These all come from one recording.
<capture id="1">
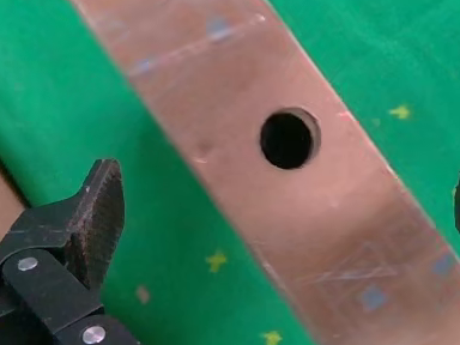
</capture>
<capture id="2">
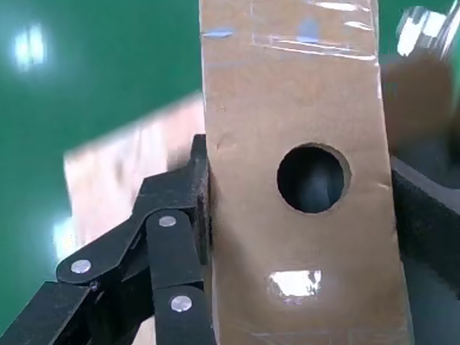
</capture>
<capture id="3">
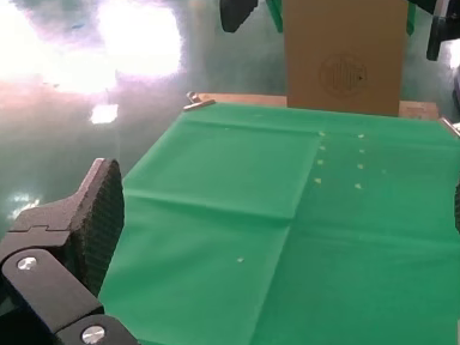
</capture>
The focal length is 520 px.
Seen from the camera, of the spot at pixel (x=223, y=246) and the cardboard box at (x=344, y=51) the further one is the cardboard box at (x=344, y=51).
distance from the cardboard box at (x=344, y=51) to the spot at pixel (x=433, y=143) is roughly 30.7 inches
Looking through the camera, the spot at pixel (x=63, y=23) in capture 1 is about 14.5 inches away.
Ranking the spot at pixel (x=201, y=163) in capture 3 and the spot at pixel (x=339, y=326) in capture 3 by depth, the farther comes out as the spot at pixel (x=201, y=163) in capture 3.
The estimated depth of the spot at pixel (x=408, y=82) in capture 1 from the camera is 15.1 inches.
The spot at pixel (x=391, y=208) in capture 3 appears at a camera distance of 32.0 inches.
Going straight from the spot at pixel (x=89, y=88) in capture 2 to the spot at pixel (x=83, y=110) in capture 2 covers 1.1 inches.
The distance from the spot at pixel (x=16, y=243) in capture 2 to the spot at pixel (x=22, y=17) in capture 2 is 11.6 inches.
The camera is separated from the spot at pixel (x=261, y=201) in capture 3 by 33.0 inches.
